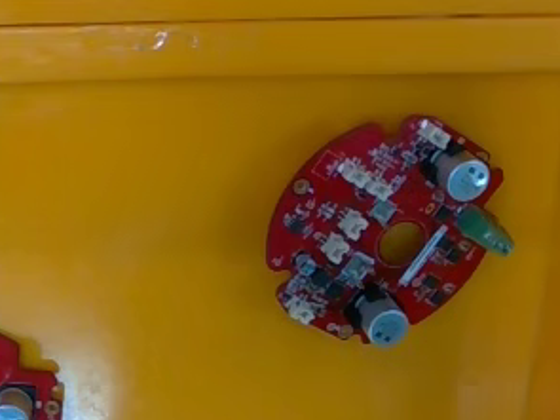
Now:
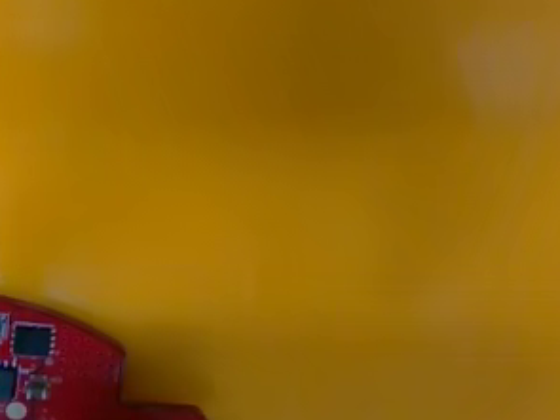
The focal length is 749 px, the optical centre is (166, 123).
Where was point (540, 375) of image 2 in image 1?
[203, 357]
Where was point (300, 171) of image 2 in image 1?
[82, 271]
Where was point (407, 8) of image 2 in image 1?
[113, 210]
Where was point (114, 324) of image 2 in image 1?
[14, 334]
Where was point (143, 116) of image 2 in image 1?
[19, 251]
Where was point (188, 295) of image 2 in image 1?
[44, 322]
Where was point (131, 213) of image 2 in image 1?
[18, 288]
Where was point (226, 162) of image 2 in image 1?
[52, 268]
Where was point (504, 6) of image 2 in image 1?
[149, 208]
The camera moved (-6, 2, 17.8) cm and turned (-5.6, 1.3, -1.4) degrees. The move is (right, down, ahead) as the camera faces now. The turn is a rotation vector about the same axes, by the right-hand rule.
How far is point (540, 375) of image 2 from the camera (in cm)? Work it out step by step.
Match in image 1: (203, 357)
Lens distortion: small
Without the rotation = (203, 357) rotated by (5.6, -1.3, 1.4) degrees = (181, 279)
Parallax in x = 181 − 540 = -359 px
Pixels from centre = 181 − 166 = 15 px
Depth = (focal length × move right − pixels from centre × move ahead) ÷ parallax = (749 × (-6) − 15 × 17.8) ÷ (-359) = (-4494 − 267) ÷ (-359) = -4761 ÷ (-359) = 13.3 cm
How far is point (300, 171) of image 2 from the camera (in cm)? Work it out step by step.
Match in image 1: (82, 271)
Lens distortion: small
Without the rotation = (82, 271) rotated by (5.6, -1.3, 1.4) degrees = (63, 194)
Parallax in x = 63 − 300 = -237 px
Pixels from centre = 63 − 166 = -103 px
Depth = (focal length × move right − pixels from centre × move ahead) ÷ parallax = (749 × (-6) − (-103) × 17.8) ÷ (-237) = (-4494 − (-1833.4)) ÷ (-237) = -2660.6 ÷ (-237) = 11.2 cm
